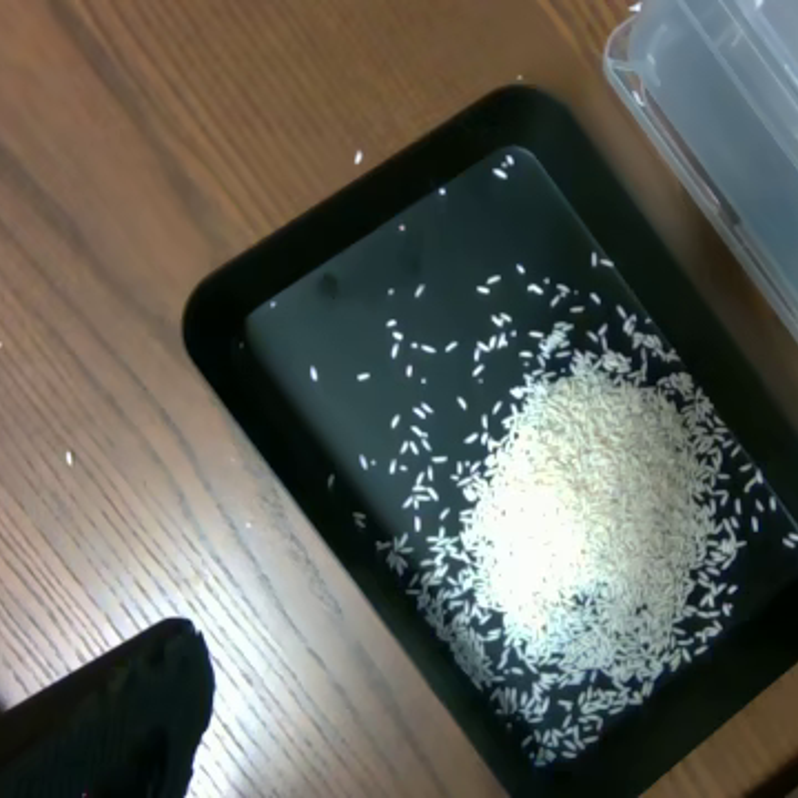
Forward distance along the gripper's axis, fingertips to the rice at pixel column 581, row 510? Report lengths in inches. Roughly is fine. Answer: ~8in
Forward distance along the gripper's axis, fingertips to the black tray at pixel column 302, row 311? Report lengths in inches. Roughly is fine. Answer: ~9in
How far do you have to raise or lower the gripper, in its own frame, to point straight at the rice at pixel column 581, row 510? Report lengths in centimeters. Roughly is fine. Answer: down 12cm
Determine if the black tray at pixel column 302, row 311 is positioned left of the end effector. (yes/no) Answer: yes
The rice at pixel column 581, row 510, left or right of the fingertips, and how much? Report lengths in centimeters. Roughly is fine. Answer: right 3cm
